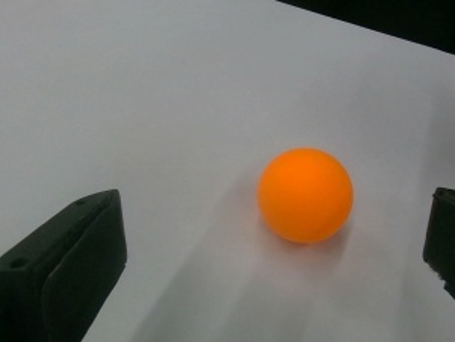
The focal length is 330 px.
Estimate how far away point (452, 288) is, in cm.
7.8
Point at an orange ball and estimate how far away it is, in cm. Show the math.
Position in the image: (304, 188)
Endpoints: (257, 195), (352, 195)
Size in the image = 352 − 257 = 95 px
Real size ≈ 3.8 cm
Depth = focal length × real size ÷ size in the image = 330 × 3.8 ÷ 95 = 13.2 cm
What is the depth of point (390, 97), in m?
0.240
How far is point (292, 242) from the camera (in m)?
0.149
